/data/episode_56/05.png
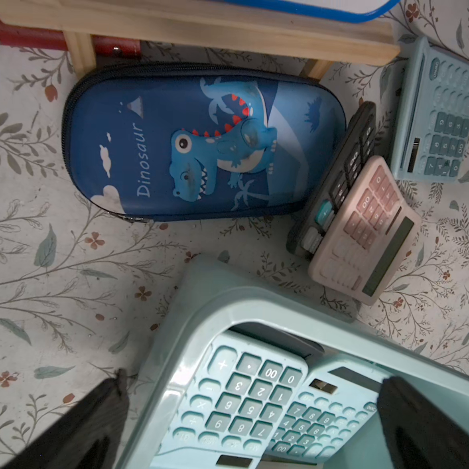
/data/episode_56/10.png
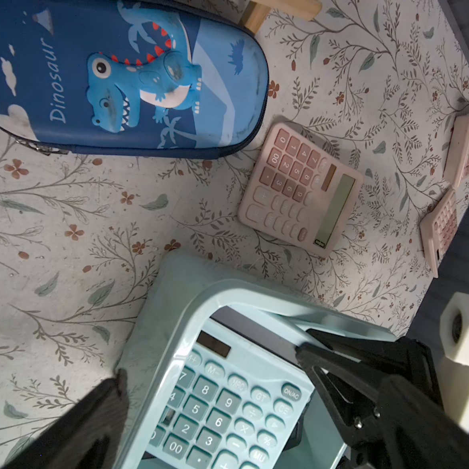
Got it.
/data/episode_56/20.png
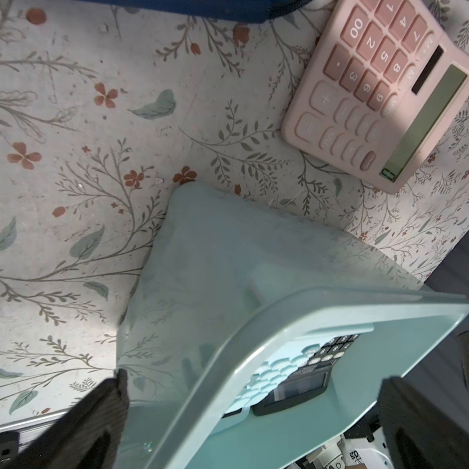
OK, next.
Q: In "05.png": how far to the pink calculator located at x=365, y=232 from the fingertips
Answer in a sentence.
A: The gap between the jaw tips and the pink calculator located at x=365, y=232 is about 213 mm.
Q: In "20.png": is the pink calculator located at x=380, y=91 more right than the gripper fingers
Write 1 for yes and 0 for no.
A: 1
